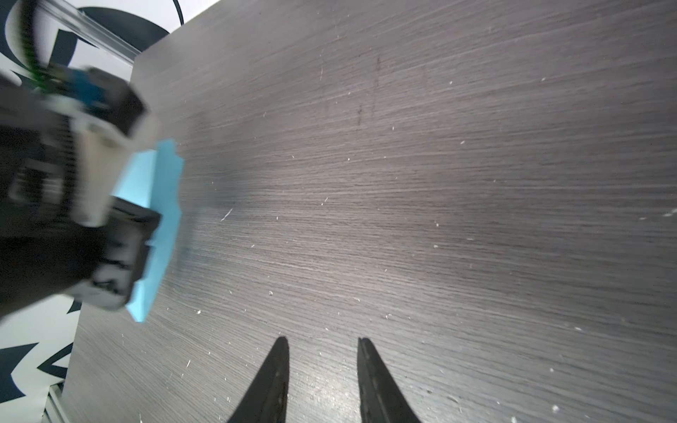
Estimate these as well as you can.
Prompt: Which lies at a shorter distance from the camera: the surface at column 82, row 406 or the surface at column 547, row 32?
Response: The surface at column 547, row 32.

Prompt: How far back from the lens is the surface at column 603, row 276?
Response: About 12.4 centimetres.

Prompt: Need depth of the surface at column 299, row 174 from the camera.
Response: About 24.1 centimetres.

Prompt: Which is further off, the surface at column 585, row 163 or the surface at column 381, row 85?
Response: The surface at column 381, row 85.

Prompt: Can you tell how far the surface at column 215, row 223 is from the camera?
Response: About 30.0 centimetres.

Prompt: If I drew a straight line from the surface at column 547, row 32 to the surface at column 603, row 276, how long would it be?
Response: About 14.4 centimetres.

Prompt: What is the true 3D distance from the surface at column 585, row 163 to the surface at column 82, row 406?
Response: About 73.3 centimetres.

